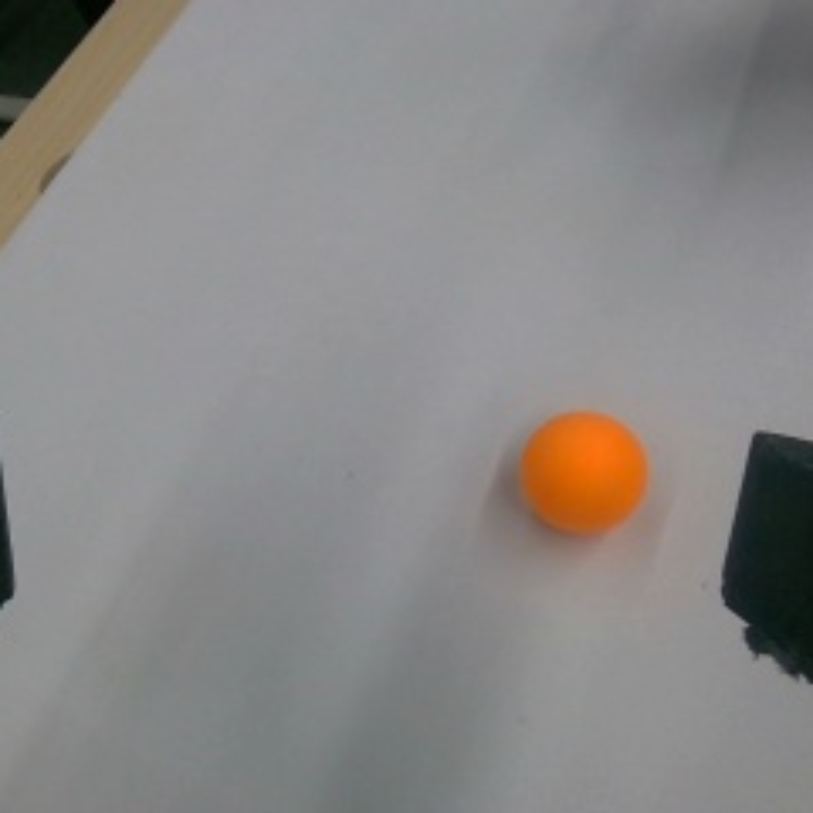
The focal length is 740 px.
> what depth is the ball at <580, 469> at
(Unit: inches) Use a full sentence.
The camera is separated from the ball at <580, 469> by 9.1 in.
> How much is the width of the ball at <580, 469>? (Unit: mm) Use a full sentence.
For the ball at <580, 469>, the width is 39 mm.
